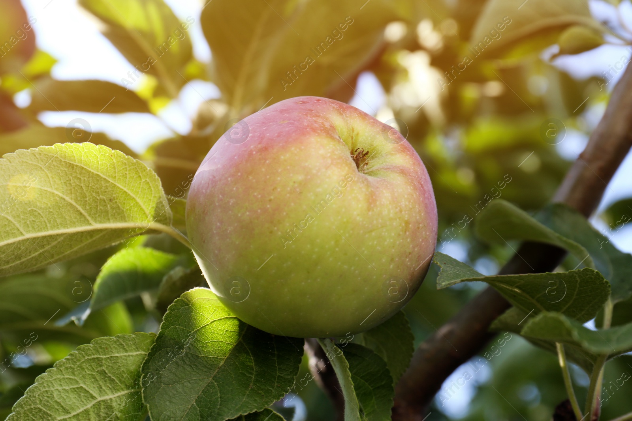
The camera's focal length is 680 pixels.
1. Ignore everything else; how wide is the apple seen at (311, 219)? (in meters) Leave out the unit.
0.074
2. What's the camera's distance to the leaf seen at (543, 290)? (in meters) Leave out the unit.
0.215
